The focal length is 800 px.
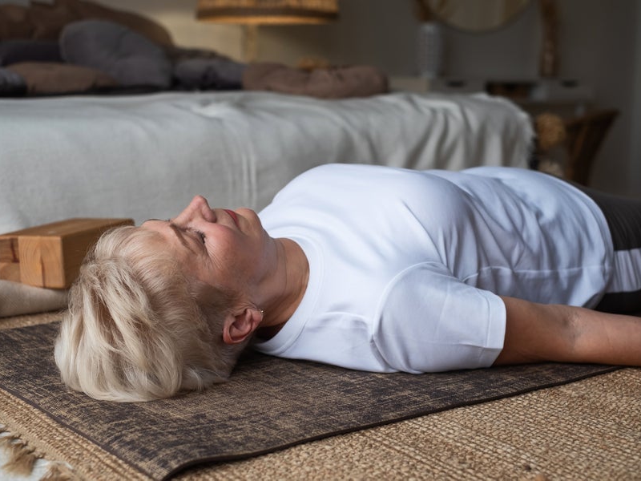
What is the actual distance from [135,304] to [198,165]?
1.05 meters

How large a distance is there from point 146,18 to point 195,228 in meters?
3.12

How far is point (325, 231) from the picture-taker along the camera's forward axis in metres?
1.42

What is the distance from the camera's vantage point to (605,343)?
1.32 m

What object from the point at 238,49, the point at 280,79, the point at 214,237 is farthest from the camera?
the point at 238,49

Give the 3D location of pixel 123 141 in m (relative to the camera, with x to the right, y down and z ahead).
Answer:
(-0.50, -0.25, 2.03)

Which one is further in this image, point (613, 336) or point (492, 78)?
point (492, 78)

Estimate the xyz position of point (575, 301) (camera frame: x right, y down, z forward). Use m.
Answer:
(0.49, 0.12, 1.56)

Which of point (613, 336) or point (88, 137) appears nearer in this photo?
point (613, 336)

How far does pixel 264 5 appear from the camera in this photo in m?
4.13

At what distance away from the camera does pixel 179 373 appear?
1210 millimetres

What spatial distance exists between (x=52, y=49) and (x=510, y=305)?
258 centimetres

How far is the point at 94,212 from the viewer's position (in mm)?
1983

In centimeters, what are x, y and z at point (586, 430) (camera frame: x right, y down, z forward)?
(37, 26, 112)

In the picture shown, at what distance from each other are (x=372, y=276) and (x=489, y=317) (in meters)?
0.19

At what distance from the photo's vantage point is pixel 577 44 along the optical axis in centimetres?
597

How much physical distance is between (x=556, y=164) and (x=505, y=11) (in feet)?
9.48

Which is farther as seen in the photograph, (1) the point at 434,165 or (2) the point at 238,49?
(2) the point at 238,49

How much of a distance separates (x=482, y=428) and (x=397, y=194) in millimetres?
476

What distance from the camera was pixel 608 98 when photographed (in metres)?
6.16

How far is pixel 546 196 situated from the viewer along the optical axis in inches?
65.3

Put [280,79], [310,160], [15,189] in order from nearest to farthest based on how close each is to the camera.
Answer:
[15,189] < [310,160] < [280,79]

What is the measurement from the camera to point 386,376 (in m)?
1.34
